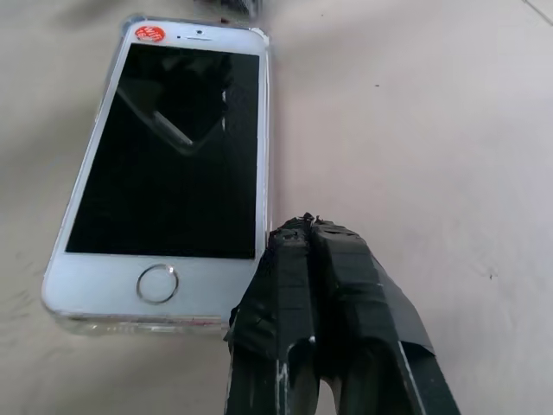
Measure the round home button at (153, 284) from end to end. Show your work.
Actual size ≈ 1.1 cm
Endpoints: (136, 284), (178, 284)
Size in pixels = 178 - 136 = 42 px
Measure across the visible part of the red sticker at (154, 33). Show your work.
Actual size ≈ 1.2 cm
Endpoints: (136, 31), (164, 35)
Size in pixels = √((164 - 136)² + (35 - 31)²) = 28 px
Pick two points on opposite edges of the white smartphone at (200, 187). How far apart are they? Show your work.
Actual size ≈ 6.2 cm
Endpoints: (87, 150), (267, 209)
Size in pixels = √((267 - 87)² + (209 - 150)²) = 189 px
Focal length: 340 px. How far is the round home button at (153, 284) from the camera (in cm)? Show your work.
Depth = focal length · actual size / size in pixels = 340 · 1.1 / 42 = 8.9 cm
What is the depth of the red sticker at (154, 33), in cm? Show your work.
Depth = focal length · actual size / size in pixels = 340 · 1.2 / 28 = 14.6 cm
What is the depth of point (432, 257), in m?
0.118
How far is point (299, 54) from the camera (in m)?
0.156
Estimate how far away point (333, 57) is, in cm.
15.7
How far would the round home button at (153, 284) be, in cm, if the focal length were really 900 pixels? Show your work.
Depth = focal length · actual size / size in pixels = 900 · 1.1 / 42 = 23.6 cm
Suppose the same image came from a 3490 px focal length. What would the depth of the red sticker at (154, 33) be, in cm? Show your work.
Depth = focal length · actual size / size in pixels = 3490 · 1.2 / 28 = 149.6 cm
